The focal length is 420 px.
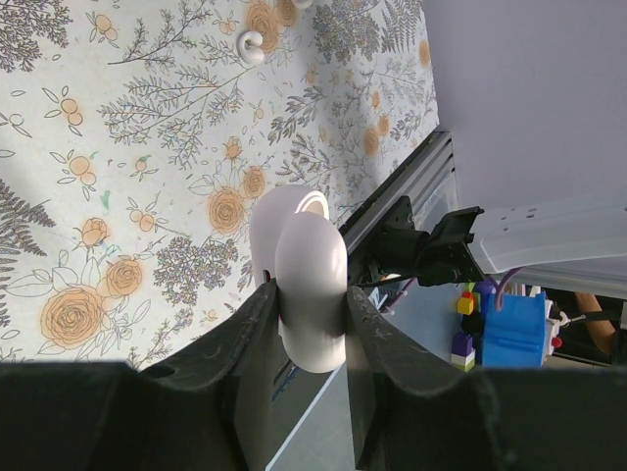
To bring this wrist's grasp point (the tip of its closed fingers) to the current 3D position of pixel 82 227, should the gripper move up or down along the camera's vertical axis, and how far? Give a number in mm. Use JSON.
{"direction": "up", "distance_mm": 26}

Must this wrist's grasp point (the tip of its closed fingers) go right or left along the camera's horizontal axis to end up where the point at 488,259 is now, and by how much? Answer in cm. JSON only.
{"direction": "right", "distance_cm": 19.6}

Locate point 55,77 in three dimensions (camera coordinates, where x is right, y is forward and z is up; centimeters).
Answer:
(-15.7, 25.6, 9.6)

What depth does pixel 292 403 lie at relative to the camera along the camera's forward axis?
464 mm

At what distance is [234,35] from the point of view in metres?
0.363

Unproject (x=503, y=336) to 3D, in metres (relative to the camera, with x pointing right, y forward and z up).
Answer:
(0.393, 0.863, -0.208)

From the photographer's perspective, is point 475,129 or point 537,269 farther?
point 537,269

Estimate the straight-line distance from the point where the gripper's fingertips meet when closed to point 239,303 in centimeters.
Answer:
25.7

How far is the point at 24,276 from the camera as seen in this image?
0.252 m

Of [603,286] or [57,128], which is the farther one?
[603,286]

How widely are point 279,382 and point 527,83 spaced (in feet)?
1.914

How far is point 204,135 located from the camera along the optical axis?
34.7cm

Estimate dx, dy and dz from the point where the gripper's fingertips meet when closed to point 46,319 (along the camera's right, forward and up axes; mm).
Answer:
(-167, 114, -32)

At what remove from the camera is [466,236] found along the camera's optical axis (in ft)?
1.565

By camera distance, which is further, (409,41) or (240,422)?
(409,41)

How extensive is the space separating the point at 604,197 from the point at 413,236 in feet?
0.706

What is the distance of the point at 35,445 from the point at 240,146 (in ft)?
1.195

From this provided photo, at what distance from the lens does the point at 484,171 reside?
0.783 metres

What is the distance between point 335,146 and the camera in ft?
1.622

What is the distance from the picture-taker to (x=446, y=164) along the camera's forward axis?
773 millimetres

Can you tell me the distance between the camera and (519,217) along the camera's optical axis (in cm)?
44.4

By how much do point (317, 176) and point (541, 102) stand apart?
1.415 ft

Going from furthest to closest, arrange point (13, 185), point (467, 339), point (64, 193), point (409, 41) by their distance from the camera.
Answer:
1. point (467, 339)
2. point (409, 41)
3. point (64, 193)
4. point (13, 185)

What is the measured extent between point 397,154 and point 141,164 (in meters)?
0.405

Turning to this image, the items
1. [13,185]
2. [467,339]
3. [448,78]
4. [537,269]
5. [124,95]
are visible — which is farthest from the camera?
[467,339]

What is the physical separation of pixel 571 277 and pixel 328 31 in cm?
64.2

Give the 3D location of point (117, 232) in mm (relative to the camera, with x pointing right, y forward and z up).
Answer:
(-137, 295, 2)
